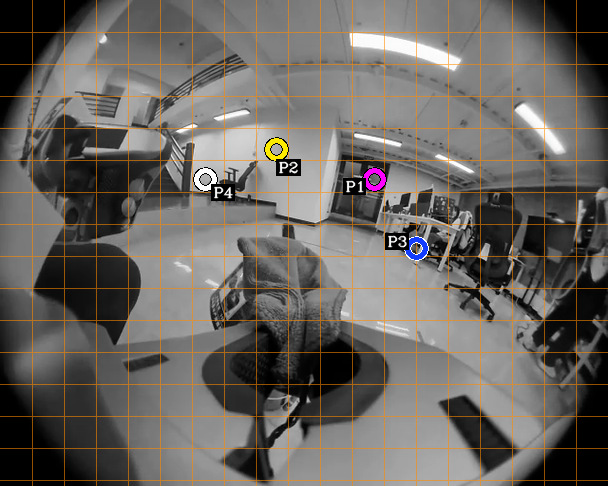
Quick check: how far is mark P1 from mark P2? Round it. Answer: 3.6 m
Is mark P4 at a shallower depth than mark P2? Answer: No
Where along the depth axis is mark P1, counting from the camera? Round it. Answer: 4.7 m
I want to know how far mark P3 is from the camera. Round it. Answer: 2.5 m
